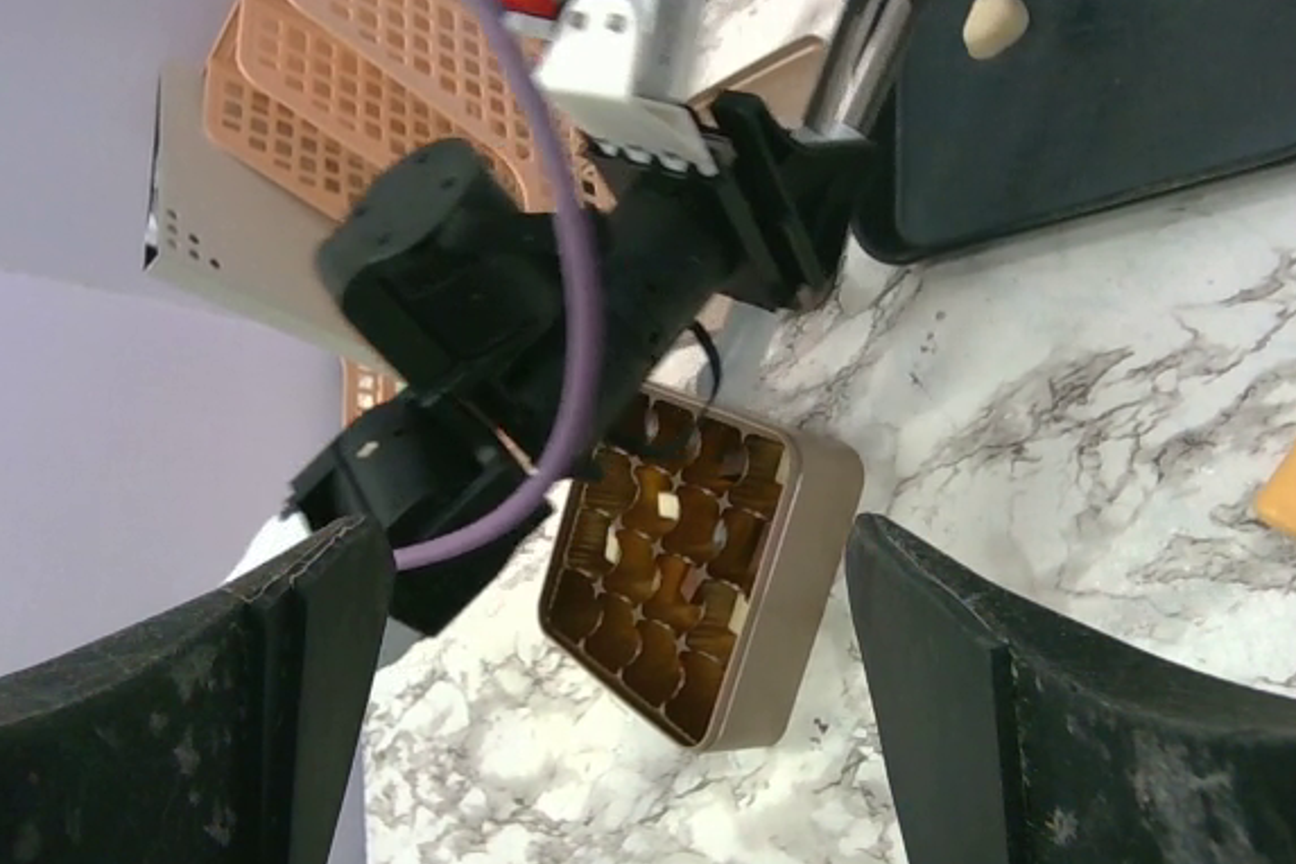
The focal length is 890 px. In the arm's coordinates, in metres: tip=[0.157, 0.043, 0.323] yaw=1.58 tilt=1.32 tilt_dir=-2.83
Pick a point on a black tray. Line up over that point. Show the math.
Black tray: pixel (1193, 46)
Going straight down, the gripper lands at: (1247, 626)
Error right in the picture ≈ 0.029 m (measured in the arm's xy plane; from this camera angle, the point appears left of the landing spot)
Error up in the picture ≈ 0.253 m
Picture right, in the arm's axes = (cos(yaw), sin(yaw)) = (cos(1.58), sin(1.58)) = (-0.009, 1.000)
Picture up, in the arm's axes = (-sin(yaw), cos(yaw)) = (-1.000, -0.009)
Move = error right * picture right + error up * picture up = 0.029 * (-0.009, 1.000) + 0.253 * (-1.000, -0.009) = (-0.253, 0.027) m
Goal = tip + move = (0.157, 0.043) + (-0.253, 0.027) = (-0.096, 0.070) m
Distance to move = sqrt((-0.253)^2 + 0.027^2) = 0.254 m
Lined up to begin with (within 0.02 m)? 0.254 >= 0.02, so no
